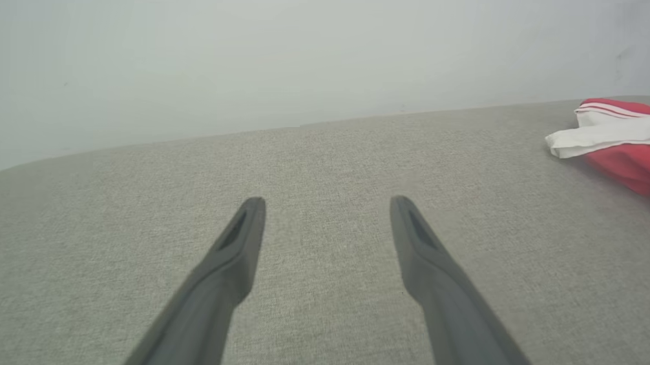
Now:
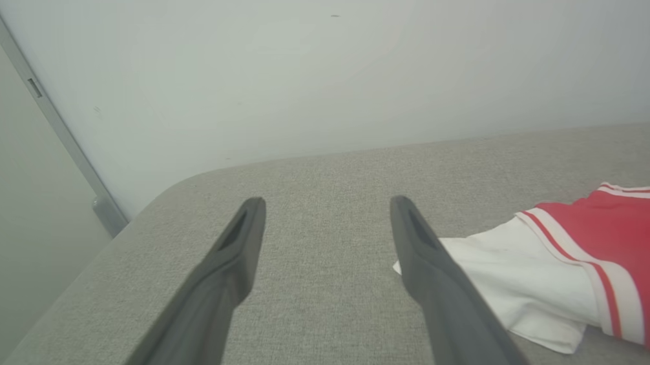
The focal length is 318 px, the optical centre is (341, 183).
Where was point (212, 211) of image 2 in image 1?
[3, 210]
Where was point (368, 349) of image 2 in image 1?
[137, 341]
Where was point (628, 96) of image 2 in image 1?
[453, 89]
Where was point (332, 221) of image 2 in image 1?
[137, 212]
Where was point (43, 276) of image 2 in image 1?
out of view
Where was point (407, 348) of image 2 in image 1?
hidden
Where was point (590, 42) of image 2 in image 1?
[418, 39]
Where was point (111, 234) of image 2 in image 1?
out of view
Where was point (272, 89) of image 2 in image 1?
[103, 70]
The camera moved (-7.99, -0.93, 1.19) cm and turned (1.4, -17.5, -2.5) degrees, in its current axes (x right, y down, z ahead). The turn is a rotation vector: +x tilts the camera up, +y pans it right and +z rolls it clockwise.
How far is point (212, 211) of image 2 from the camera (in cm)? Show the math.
Same point in image 1: (3, 210)
Lens distortion: too large to triangulate
Depth: about 36.5 cm
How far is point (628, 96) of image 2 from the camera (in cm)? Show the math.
Same point in image 1: (453, 89)
Lens distortion: too large to triangulate
Depth: about 51.0 cm
